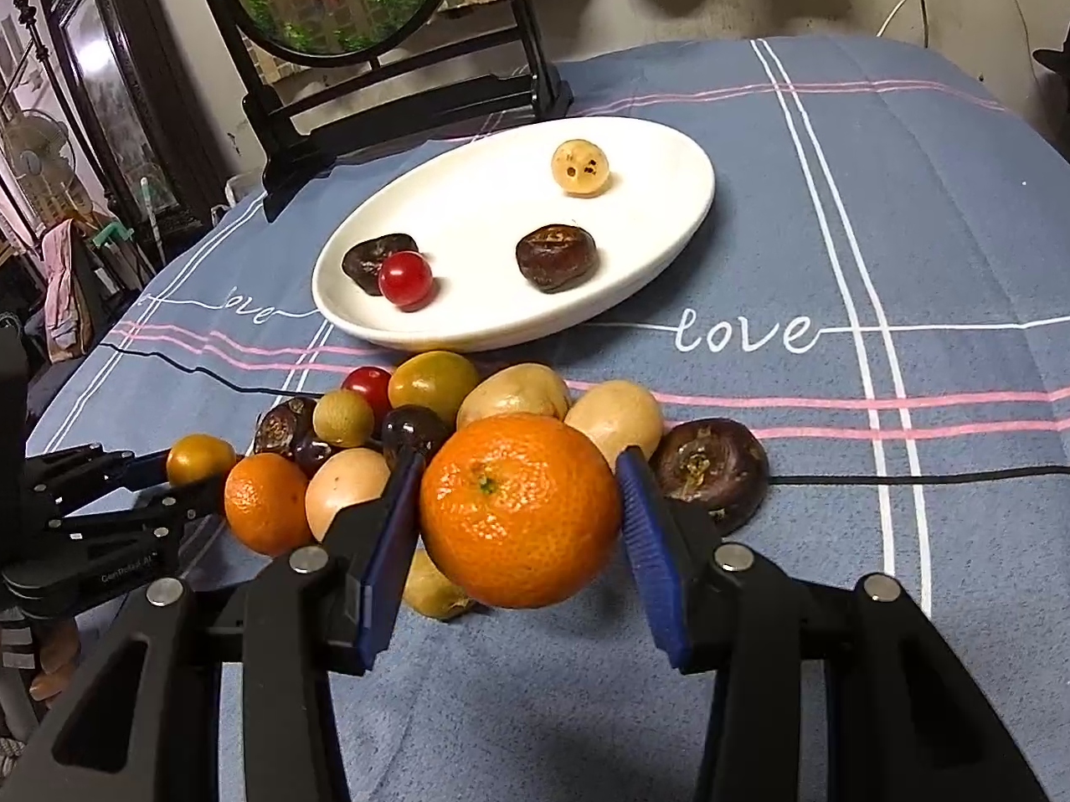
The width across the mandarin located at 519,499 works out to 43 mm.
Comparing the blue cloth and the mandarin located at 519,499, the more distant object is the blue cloth.
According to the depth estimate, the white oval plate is 384 mm from the camera.
